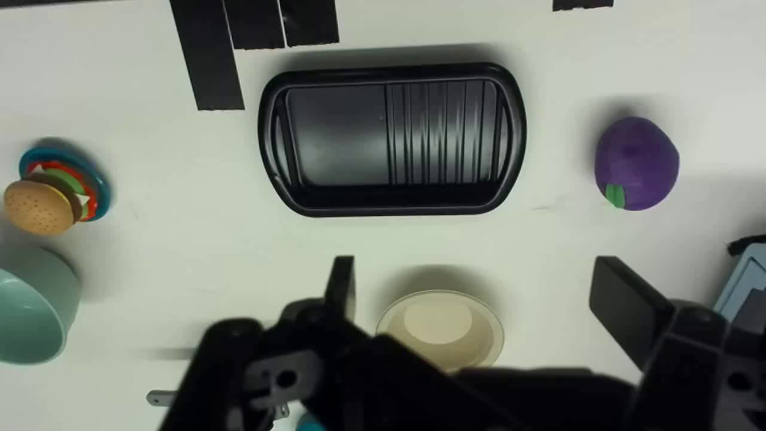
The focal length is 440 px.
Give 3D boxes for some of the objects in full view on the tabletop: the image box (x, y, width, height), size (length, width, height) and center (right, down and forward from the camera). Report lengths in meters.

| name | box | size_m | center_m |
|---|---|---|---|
| purple toy eggplant | [595, 117, 85, 94] | [0.073, 0.065, 0.063] | [0.234, -0.054, 0.417] |
| black rectangular tray | [259, 63, 267, 154] | [0.259, 0.150, 0.028] | [0.007, -0.072, 0.446] |
| blue plate | [19, 147, 92, 74] | [0.099, 0.055, 0.016] | [-0.354, -0.044, 0.502] |

